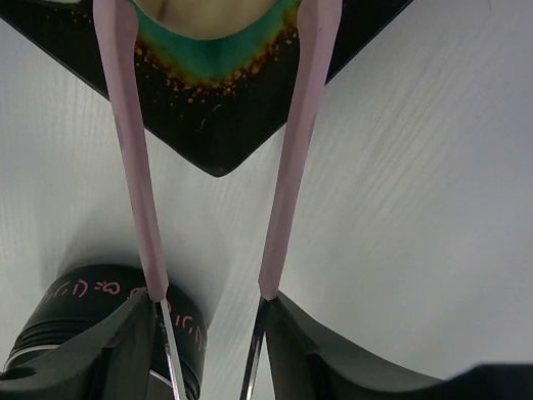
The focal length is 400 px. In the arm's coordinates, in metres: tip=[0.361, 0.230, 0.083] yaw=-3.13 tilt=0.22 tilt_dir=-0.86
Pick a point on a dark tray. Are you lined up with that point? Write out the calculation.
Dark tray: pixel (215, 96)
Where the gripper would land: (231, 187)
Offset right in the image ~ -0.005 m
Offset up in the image ~ 0.054 m
Image right, in the arm's axes = (cos(yaw), sin(yaw)) = (cos(-3.13), sin(-3.13)) = (-1.000, -0.012)
Image up, in the arm's axes = (-sin(yaw), cos(yaw)) = (0.012, -1.000)
Move = offset right * image right + offset up * image up = -0.005 * (-1.000, -0.012) + 0.054 * (0.012, -1.000) = (0.006, -0.054) m
New position = tip + move = (0.361, 0.230) + (0.006, -0.054) = (0.367, 0.176) m
Length of the move = sqrt(0.006**2 + (-0.054)**2) = 0.054 m
Lined up (within 0.02 m)? 0.054 >= 0.02, so no
